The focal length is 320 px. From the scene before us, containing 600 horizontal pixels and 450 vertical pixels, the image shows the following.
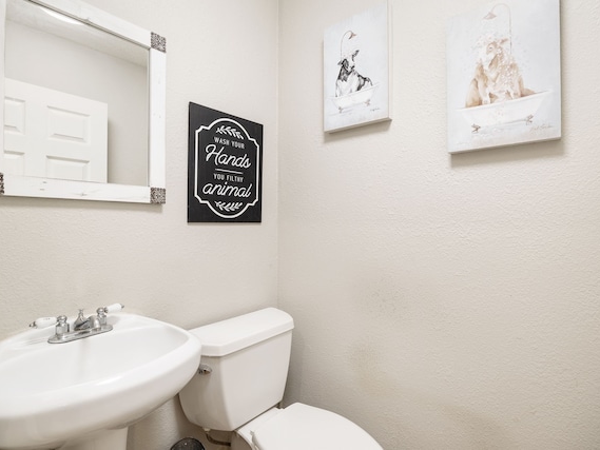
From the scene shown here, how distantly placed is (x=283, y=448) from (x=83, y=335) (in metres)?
0.70

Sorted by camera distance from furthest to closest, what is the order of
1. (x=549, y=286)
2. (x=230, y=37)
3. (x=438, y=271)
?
(x=230, y=37), (x=438, y=271), (x=549, y=286)

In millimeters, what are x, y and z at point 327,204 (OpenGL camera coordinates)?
(125, 91, -1473)

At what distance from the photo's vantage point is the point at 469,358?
1117 mm

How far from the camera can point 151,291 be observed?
117cm

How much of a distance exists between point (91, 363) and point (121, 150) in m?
0.67

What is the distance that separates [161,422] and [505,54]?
1.73 m

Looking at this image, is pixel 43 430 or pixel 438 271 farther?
pixel 438 271

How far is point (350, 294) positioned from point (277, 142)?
33.1 inches

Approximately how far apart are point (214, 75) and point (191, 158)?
0.39 metres

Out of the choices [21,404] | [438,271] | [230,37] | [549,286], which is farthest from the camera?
[230,37]

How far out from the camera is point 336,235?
4.73 feet

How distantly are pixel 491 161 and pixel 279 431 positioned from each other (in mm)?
1179

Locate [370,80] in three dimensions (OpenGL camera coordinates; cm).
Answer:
(28, 58, -130)

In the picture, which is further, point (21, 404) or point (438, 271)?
point (438, 271)

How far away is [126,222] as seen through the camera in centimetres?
111

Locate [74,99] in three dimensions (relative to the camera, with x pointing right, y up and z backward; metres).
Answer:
(-0.70, 0.39, -1.02)

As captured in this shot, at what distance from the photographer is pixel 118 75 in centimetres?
111

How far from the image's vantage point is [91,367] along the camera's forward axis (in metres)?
0.92

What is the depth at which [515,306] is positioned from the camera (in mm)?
1041

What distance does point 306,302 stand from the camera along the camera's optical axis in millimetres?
1548

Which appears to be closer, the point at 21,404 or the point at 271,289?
the point at 21,404

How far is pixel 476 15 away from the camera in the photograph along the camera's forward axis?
3.53 feet
